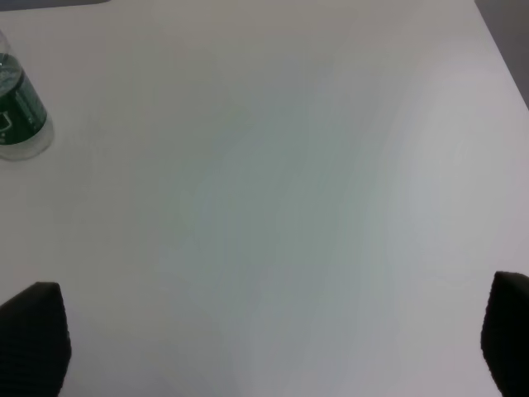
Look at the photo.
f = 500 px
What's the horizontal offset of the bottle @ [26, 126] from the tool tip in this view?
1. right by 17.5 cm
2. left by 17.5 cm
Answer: 2
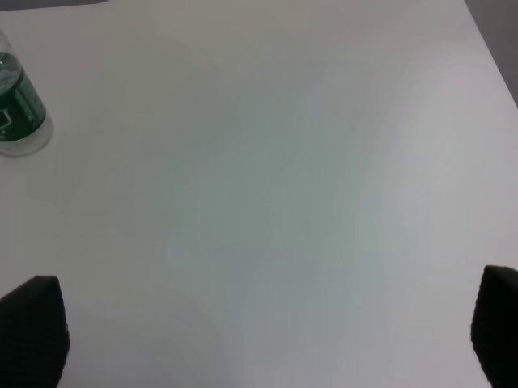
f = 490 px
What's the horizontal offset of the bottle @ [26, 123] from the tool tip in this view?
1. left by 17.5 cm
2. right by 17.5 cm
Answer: 1
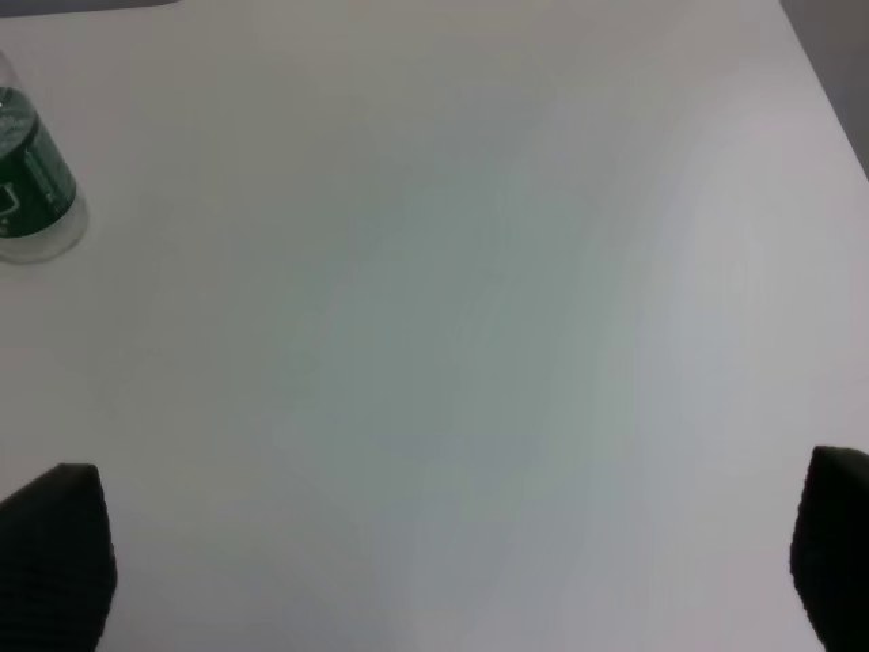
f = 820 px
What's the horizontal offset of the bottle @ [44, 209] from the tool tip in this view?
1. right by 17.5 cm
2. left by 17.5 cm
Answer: 2
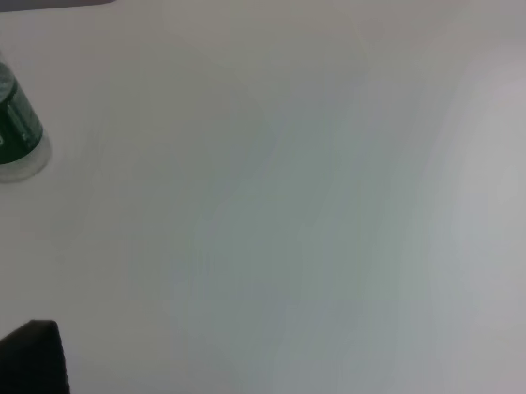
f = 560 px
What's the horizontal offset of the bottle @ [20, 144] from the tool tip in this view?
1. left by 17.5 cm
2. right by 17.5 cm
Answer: 1
